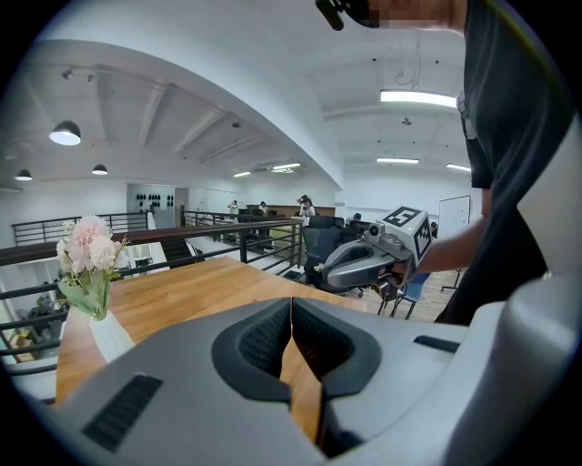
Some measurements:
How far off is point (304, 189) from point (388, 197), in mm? 3389
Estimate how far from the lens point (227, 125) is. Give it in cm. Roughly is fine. 319
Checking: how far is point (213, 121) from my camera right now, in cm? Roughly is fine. 289
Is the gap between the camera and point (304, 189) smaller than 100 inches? no
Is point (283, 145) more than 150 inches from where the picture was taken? no
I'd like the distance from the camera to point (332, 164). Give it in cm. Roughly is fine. 367
